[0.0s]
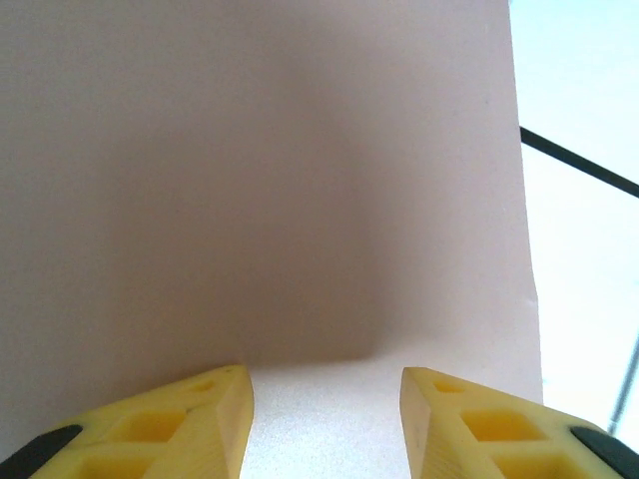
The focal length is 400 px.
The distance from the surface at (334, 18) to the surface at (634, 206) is 0.112 meters.
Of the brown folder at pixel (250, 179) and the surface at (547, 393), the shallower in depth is the brown folder at pixel (250, 179).
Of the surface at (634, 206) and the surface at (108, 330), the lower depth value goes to the surface at (108, 330).
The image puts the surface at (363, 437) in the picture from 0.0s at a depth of 0.102 meters.
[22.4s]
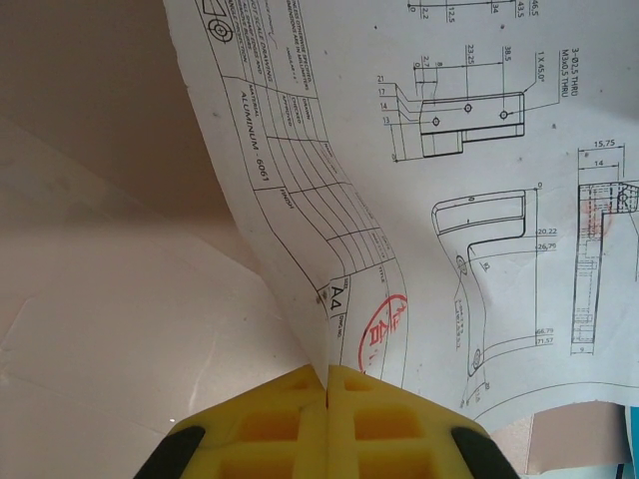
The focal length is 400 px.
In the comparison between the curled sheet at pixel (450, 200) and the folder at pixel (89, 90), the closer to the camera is the folder.
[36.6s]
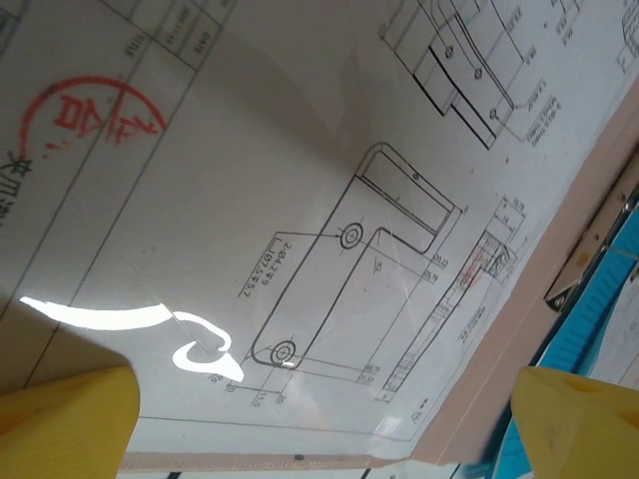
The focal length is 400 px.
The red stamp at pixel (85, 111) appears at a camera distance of 0.068 meters.
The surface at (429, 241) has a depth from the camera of 0.136 meters.
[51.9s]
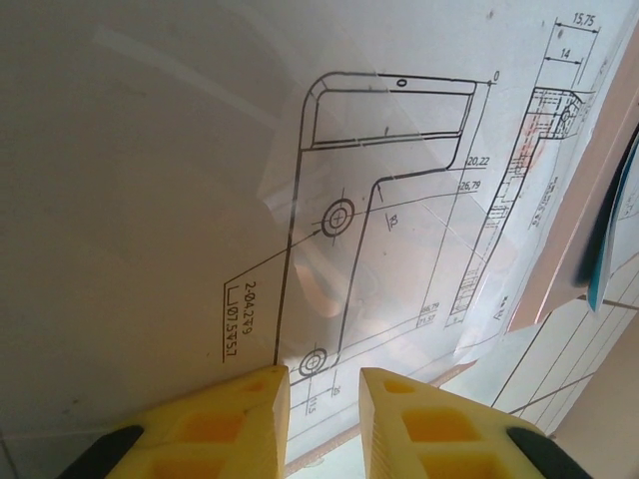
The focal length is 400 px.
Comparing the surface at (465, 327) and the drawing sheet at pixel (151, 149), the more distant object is the surface at (465, 327).
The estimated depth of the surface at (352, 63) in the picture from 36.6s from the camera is 0.093 meters.
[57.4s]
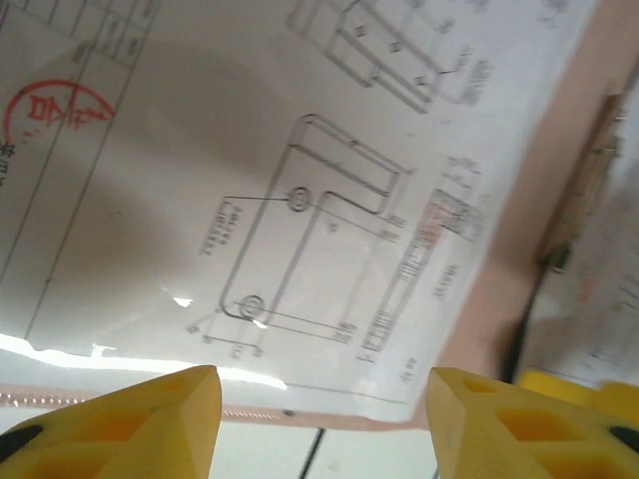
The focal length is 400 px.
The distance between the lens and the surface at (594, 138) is 0.212 meters.
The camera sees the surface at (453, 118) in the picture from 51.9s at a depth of 0.085 meters.
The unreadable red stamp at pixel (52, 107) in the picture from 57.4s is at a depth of 0.094 meters.
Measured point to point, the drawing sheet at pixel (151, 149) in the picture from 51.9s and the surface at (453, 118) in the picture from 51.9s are 0.063 meters apart.
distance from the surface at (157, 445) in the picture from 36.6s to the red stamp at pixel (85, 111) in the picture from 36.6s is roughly 0.086 meters
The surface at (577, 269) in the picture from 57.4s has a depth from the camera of 0.243 meters.
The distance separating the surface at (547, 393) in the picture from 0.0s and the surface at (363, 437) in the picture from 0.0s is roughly 0.065 meters.
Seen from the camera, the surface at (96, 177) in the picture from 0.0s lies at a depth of 0.074 meters.
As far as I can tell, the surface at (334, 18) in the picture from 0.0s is 0.087 meters from the camera.
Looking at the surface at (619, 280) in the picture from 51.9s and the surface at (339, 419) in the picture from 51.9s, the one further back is the surface at (619, 280) in the picture from 51.9s.
